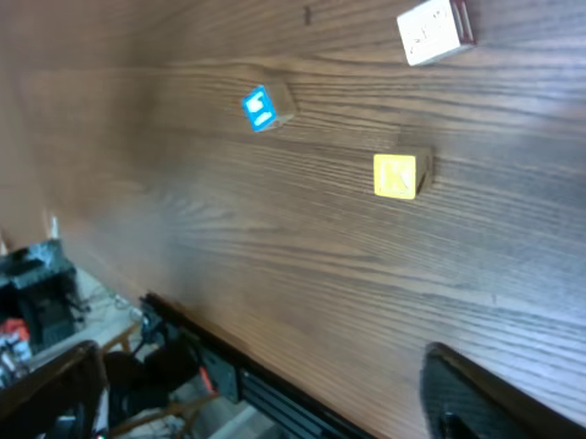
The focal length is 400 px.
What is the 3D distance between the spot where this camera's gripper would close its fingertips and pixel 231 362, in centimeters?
44.6

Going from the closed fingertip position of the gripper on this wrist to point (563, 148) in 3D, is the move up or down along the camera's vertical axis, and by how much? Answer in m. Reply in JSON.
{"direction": "up", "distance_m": 0.075}

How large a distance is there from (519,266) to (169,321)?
1.561 feet

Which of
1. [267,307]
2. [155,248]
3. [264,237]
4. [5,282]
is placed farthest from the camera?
[5,282]

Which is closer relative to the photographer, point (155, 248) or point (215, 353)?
point (215, 353)

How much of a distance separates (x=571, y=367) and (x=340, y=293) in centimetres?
17.6

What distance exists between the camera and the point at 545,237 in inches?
10.09

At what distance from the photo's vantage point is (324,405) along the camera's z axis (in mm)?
443

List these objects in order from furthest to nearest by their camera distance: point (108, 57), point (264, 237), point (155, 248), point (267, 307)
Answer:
1. point (155, 248)
2. point (108, 57)
3. point (267, 307)
4. point (264, 237)

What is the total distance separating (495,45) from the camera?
0.242 metres

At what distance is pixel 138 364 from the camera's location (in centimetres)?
48.0

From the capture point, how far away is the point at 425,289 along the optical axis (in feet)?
1.052

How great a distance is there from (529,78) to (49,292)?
3241mm

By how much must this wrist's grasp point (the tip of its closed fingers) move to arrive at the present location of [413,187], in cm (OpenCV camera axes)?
(8.7, -5.6, 17.5)

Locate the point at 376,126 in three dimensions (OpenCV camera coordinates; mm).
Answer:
(62, -70, 304)

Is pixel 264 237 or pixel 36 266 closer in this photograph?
pixel 264 237

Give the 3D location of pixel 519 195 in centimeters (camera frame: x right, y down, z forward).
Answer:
(14.1, -1.5, 25.8)

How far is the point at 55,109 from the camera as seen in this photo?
0.685 m

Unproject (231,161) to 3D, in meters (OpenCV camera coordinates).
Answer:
(-0.067, -0.062, 0.422)

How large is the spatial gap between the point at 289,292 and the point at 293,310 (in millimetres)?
22

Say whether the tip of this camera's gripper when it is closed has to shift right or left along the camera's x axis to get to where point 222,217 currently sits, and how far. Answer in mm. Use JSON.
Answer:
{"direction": "left", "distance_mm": 75}

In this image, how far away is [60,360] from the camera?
7.6 cm

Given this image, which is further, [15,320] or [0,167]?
[15,320]

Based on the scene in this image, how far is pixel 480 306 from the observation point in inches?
11.70

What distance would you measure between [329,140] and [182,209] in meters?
0.252

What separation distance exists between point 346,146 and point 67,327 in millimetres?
3211

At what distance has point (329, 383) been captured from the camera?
0.428m
